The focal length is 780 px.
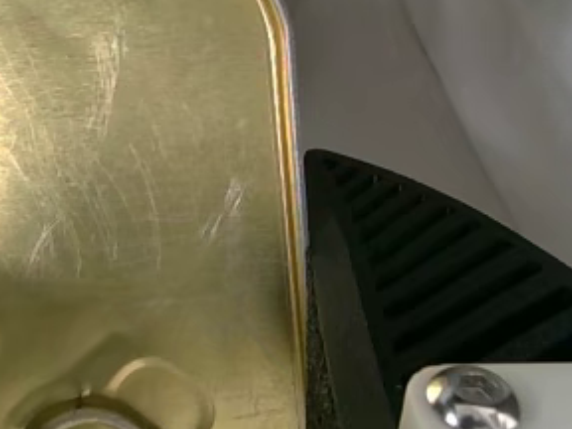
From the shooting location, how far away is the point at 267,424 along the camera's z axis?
0.103 metres

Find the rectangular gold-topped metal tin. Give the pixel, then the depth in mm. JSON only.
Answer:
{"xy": [62, 120], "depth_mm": 89}

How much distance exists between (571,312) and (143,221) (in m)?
0.047

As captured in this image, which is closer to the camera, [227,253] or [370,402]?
[370,402]

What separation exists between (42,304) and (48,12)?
0.035 m

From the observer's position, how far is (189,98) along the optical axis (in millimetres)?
93

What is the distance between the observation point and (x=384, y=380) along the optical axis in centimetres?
7.7

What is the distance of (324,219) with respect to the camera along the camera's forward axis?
10.0 centimetres

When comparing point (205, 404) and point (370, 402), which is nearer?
point (370, 402)

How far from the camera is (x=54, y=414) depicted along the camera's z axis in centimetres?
9.6

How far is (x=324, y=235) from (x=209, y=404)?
0.026 metres

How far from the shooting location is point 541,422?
6.7 cm

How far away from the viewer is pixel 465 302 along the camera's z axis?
86 millimetres

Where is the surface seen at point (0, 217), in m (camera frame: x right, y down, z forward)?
(-0.034, 0.001, 0.090)

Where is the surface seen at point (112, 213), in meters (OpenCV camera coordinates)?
(-0.021, 0.000, 0.093)

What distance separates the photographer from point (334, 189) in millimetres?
105

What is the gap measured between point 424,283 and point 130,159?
0.118 ft
